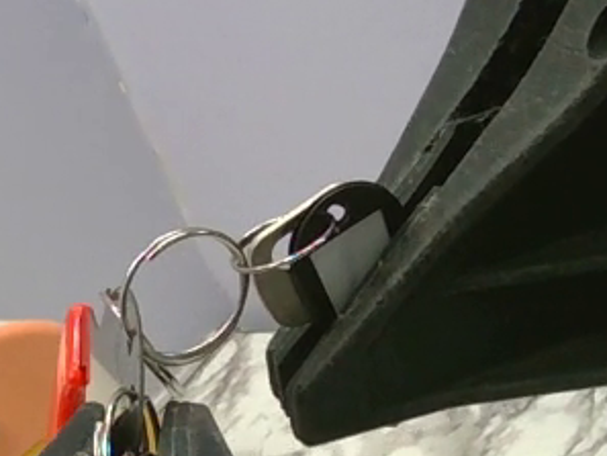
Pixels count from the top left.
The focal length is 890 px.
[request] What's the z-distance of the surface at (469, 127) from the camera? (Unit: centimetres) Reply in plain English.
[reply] From the viewpoint of this photo, the surface at (469, 127) is 15.9 cm away.
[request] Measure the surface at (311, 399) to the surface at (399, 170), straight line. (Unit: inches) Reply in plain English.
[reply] The actual distance between the surface at (311, 399) and the surface at (399, 170) is close to 1.7 in.
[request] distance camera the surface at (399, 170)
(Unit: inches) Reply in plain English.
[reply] The surface at (399, 170) lies at roughly 6.4 in from the camera.
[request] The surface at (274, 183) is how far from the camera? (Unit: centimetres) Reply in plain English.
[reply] The distance between the lens and the surface at (274, 183) is 87.5 cm.
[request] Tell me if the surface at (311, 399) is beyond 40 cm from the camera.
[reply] no
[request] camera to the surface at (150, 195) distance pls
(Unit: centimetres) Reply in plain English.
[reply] The surface at (150, 195) sits 91.8 cm from the camera.
